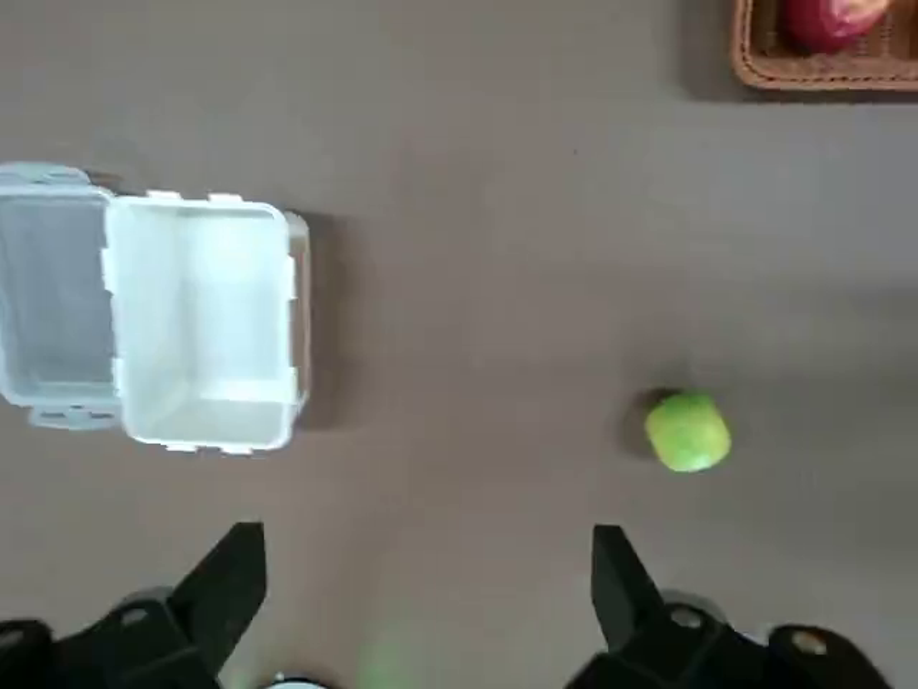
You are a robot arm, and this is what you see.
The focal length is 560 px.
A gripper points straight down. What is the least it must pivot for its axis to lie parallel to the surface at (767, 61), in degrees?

42

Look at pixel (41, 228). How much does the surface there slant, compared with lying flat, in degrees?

2

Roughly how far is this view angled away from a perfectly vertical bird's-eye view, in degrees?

13

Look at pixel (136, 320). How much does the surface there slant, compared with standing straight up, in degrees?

5

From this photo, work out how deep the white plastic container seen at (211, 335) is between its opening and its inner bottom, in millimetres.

101

